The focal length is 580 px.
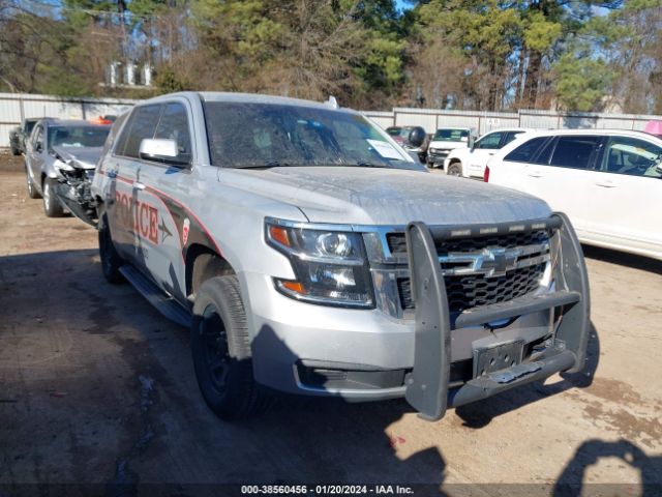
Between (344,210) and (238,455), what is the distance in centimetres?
147

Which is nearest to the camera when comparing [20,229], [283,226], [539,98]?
[283,226]

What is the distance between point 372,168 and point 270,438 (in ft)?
6.58

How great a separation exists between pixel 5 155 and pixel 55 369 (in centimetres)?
2395

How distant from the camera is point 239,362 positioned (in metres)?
3.08

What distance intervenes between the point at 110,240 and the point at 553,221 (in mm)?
4461

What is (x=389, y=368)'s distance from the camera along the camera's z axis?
2.72 m

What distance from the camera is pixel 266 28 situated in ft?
93.7

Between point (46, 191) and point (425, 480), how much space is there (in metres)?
9.43

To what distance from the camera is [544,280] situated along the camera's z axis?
3400 mm

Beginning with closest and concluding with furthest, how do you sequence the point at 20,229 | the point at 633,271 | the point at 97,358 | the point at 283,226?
the point at 283,226
the point at 97,358
the point at 633,271
the point at 20,229

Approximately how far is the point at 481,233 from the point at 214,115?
7.16 feet

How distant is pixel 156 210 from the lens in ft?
14.3

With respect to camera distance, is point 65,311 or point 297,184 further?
point 65,311

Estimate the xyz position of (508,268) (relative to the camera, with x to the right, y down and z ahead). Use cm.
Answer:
(93, 11, 307)

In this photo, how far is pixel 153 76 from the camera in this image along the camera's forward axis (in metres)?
36.2

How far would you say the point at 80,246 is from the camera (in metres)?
8.24

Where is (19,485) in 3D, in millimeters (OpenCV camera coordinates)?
(-1530, 1159, 2859)

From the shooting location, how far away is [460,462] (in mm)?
3182

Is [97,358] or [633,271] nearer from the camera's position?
[97,358]

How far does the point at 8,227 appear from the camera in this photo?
9695mm

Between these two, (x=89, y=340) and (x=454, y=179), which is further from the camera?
(x=89, y=340)

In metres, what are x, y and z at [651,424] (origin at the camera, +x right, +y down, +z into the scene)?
(2.03, 1.11, 3.69)
